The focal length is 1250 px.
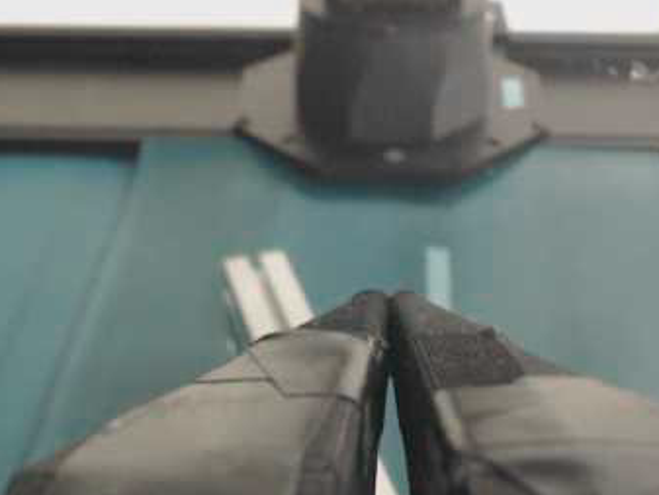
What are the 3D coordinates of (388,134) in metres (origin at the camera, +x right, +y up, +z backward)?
(0.037, 0.071, -0.778)

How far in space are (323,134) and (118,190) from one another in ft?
0.434

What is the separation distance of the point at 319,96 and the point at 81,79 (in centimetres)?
19.5

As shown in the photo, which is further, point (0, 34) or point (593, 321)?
point (0, 34)

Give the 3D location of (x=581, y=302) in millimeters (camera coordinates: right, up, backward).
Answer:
(136, -30, -665)

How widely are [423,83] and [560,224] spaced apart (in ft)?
0.397

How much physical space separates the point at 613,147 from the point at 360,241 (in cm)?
20.4

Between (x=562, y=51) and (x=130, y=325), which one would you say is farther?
(x=562, y=51)

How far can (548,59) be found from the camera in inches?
36.40

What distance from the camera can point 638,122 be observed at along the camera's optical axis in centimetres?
84.5

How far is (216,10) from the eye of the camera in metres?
1.283

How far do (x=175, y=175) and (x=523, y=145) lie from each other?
0.223m

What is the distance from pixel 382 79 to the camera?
29.98 inches

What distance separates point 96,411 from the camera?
0.590 metres

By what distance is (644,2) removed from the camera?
1.302 meters

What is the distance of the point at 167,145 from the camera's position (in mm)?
825

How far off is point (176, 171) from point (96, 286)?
13.4 cm

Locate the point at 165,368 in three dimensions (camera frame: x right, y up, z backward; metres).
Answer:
(-0.081, -0.060, -0.618)

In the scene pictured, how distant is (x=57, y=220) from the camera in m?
0.751

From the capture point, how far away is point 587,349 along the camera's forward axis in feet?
2.064
